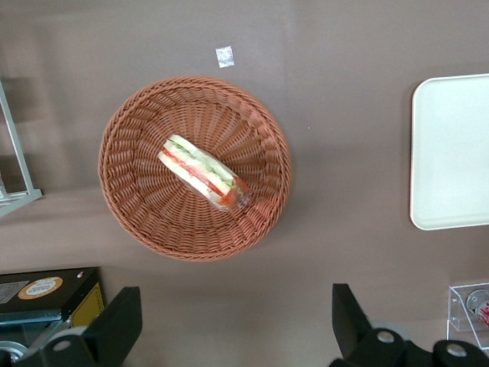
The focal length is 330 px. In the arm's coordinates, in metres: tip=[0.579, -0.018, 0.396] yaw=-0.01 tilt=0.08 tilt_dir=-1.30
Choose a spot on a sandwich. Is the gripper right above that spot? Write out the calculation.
Sandwich: pixel (204, 172)
Going straight down, the gripper lands at: (244, 147)
Gap right in the picture: about -0.056 m
Gap up in the picture: about -0.019 m
Picture right, in the arm's axes = (cos(yaw), sin(yaw)) = (cos(-0.01), sin(-0.01)) = (1.000, -0.010)
Picture up, in the arm's axes = (-sin(yaw), cos(yaw)) = (0.010, 1.000)
Move = gap right * picture right + gap up * picture up = -0.056 * (1.000, -0.010) + (-0.019) * (0.010, 1.000) = (-0.056, -0.018) m
New position = tip + move = (0.579, -0.018) + (-0.056, -0.018) = (0.523, -0.036) m
Distance to move = sqrt((-0.056)^2 + (-0.018)^2) = 0.059 m
Lined up (within 0.02 m)? 0.059 >= 0.02, so no
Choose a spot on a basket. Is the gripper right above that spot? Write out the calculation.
Basket: pixel (139, 208)
Going straight down, the gripper lands at: (244, 147)
Gap right in the picture: about -0.178 m
Gap up in the picture: about -0.097 m
Picture right, in the arm's axes = (cos(yaw), sin(yaw)) = (cos(-0.01), sin(-0.01)) = (1.000, -0.010)
Picture up, in the arm's axes = (-sin(yaw), cos(yaw)) = (0.010, 1.000)
Move = gap right * picture right + gap up * picture up = -0.178 * (1.000, -0.010) + (-0.097) * (0.010, 1.000) = (-0.179, -0.095) m
New position = tip + move = (0.579, -0.018) + (-0.179, -0.095) = (0.400, -0.113) m
Distance to move = sqrt((-0.179)^2 + (-0.095)^2) = 0.203 m
Lined up (within 0.02 m)? 0.203 >= 0.02, so no
